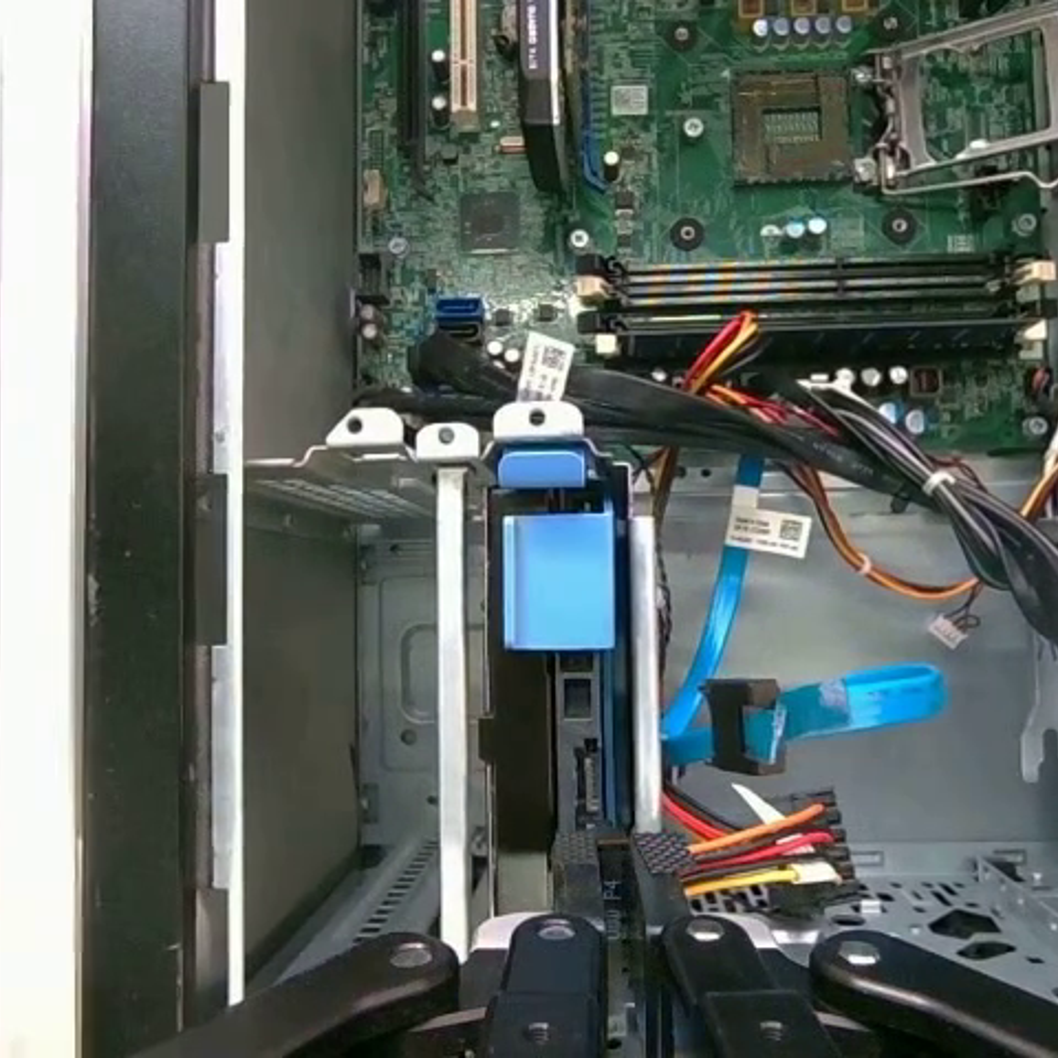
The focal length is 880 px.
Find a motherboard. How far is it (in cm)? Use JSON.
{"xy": [611, 177], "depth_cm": 31.4}
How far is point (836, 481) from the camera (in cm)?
31.5
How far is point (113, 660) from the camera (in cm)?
15.6
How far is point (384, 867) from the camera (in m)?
0.275
